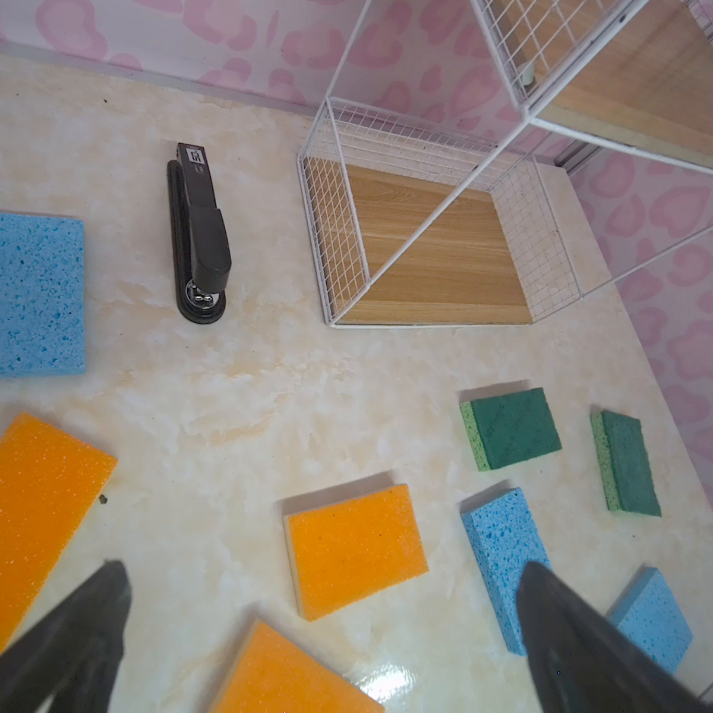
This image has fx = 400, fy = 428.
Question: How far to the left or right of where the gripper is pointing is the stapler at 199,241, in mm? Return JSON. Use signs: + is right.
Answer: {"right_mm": -88}

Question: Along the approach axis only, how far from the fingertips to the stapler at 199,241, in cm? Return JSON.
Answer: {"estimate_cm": 25.2}

